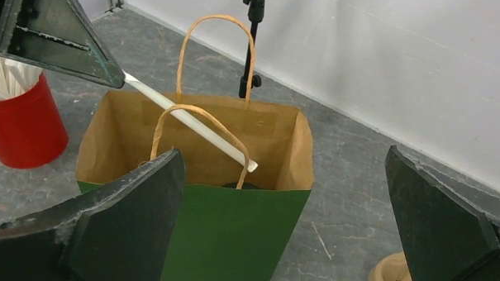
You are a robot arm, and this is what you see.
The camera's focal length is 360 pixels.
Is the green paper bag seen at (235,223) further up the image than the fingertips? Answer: no
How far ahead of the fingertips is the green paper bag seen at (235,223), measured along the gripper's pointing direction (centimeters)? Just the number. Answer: 6.9
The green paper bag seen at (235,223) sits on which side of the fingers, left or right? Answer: left
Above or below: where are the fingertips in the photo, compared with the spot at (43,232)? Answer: above
